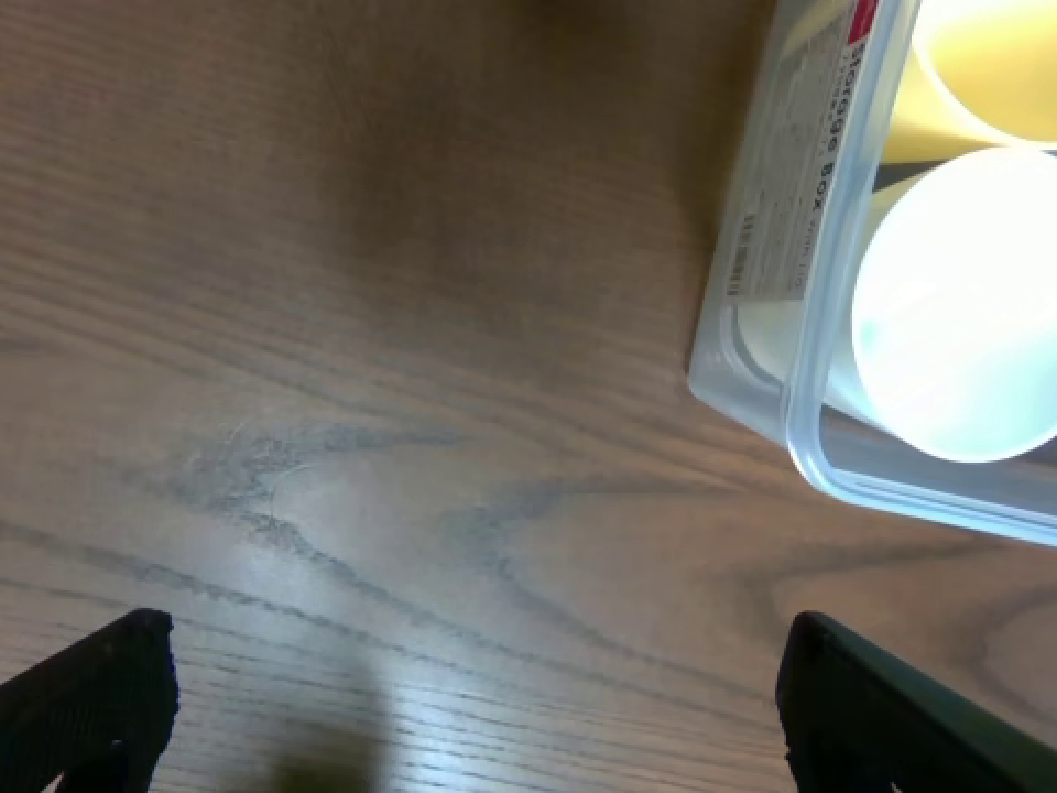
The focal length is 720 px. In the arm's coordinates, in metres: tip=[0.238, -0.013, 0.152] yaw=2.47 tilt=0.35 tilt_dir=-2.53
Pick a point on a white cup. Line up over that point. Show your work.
White cup: at (983, 333)
Going straight down, the gripper lands at: (418, 445)
Error right in the image ≈ 0.144 m
Error up in the image ≈ 0.043 m
Image right, in the arm's axes = (cos(yaw), sin(yaw)) = (cos(2.47), sin(2.47)) = (-0.783, 0.622)
Image up, in the arm's axes = (-sin(yaw), cos(yaw)) = (-0.622, -0.783)
Move = error right × image right + error up × image up = 0.144 × (-0.783, 0.622) + 0.043 × (-0.622, -0.783) = (-0.139, 0.056) m
Target = tip + move = (0.238, -0.013) + (-0.139, 0.056) = (0.099, 0.043) m
Distance to move = √((-0.139)² + 0.056²) = 0.150 m
Lined up before the move (within 0.02 m)? 0.150 ≥ 0.02, so no
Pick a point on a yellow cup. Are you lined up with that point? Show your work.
Yellow cup: at (1031, 73)
Going straight down, the gripper lands at: (418, 445)
Error right in the image ≈ 0.162 m
Error up in the image ≈ 0.113 m
Image right, in the arm's axes = (cos(yaw), sin(yaw)) = (cos(2.47), sin(2.47)) = (-0.783, 0.622)
Image up, in the arm's axes = (-sin(yaw), cos(yaw)) = (-0.622, -0.783)
Move = error right × image right + error up × image up = 0.162 × (-0.783, 0.622) + 0.113 × (-0.622, -0.783) = (-0.197, 0.012) m
Target = tip + move = (0.238, -0.013) + (-0.197, 0.012) = (0.041, -0.001) m
Distance to move = √((-0.197)² + 0.012²) = 0.197 m
Lined up (within 0.02 m)? 0.197 ≥ 0.02, so no
